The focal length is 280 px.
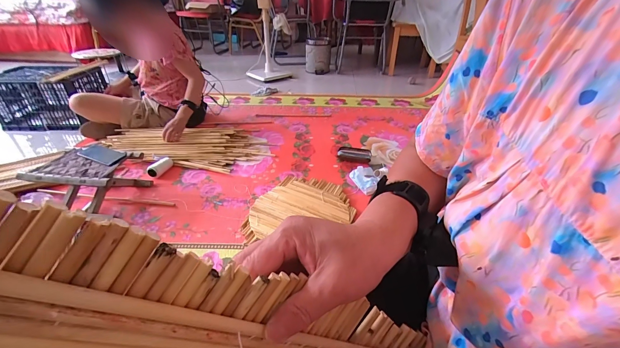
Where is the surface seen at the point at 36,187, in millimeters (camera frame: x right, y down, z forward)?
(-994, 49, 1023)

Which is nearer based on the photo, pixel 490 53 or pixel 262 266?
pixel 262 266

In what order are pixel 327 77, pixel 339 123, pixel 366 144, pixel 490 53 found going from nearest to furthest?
1. pixel 490 53
2. pixel 366 144
3. pixel 339 123
4. pixel 327 77

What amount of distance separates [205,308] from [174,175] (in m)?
1.13

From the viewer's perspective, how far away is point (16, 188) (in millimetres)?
991

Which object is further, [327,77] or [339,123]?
[327,77]

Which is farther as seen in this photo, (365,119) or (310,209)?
(365,119)

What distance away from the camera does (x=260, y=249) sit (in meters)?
0.20

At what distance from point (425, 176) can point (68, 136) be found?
1860 millimetres

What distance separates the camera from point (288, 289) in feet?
0.63

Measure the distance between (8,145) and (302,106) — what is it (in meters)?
1.58

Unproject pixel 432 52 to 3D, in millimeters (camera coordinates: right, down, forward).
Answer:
(1081, -1081, 2494)

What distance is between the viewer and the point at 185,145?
127.4 centimetres

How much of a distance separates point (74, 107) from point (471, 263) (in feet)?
5.15

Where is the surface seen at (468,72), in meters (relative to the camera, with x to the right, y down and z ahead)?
(0.143, -0.091, 0.253)

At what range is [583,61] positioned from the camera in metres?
0.17

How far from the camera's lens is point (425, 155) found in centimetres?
32.0

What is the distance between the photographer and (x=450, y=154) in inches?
11.77

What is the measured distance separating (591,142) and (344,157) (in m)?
1.11

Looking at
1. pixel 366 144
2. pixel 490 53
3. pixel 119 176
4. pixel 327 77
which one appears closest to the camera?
pixel 490 53

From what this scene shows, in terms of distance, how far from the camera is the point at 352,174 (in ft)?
3.82

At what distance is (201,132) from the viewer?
1.37 metres

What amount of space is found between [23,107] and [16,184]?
670 millimetres
